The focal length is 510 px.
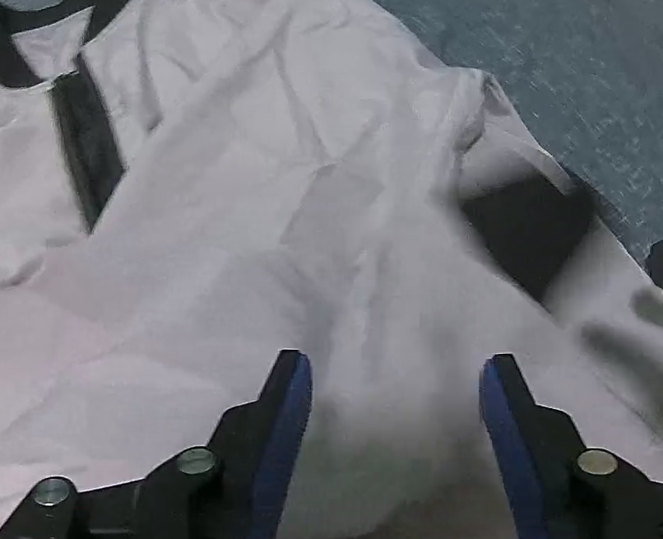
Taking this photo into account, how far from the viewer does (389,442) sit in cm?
19.2

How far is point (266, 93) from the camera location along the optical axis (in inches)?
10.73

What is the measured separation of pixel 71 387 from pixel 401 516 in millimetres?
143

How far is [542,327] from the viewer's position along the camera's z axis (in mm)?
220

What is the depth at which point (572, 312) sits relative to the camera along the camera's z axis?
23.2 cm

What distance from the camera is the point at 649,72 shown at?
1.208 ft

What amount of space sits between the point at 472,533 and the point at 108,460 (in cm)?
14.6

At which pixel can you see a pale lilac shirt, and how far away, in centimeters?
(229, 204), 23.8 centimeters

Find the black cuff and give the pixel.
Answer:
(526, 237)

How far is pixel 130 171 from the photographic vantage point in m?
0.24

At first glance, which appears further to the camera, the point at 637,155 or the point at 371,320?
the point at 637,155

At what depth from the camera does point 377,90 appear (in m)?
0.28

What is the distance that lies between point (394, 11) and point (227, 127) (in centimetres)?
21.0

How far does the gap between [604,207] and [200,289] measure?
239 mm

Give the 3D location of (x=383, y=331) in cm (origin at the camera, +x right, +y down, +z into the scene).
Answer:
(2.2, 2.6, 21.5)

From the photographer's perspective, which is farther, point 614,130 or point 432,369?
point 614,130

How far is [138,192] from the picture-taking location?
0.24 metres

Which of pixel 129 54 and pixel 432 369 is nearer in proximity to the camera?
pixel 432 369

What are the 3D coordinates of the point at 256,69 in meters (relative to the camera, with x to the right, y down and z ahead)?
(-0.047, -0.116, 0.282)
